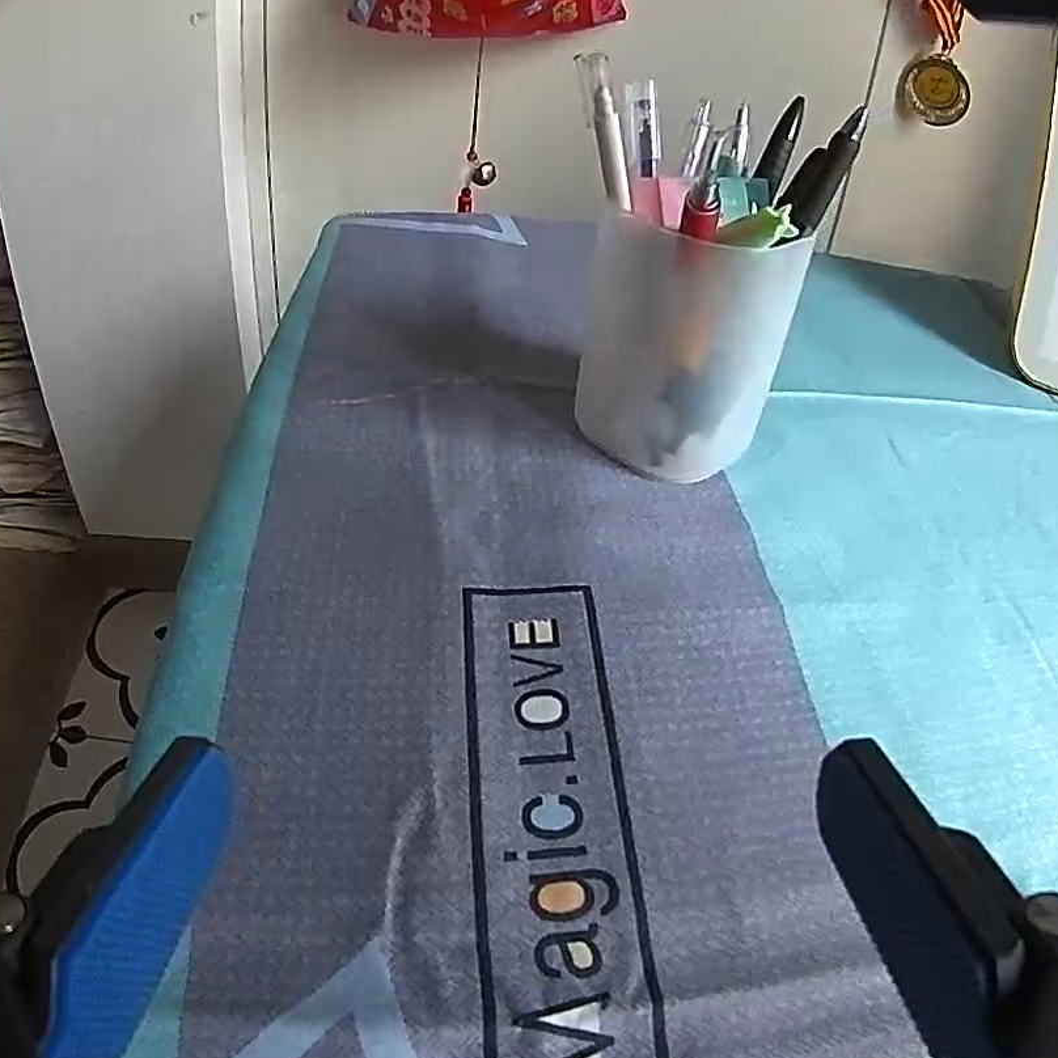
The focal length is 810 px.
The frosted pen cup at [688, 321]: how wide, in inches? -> Approx. 2.7 in
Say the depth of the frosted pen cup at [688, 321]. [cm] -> Approx. 24.9 cm
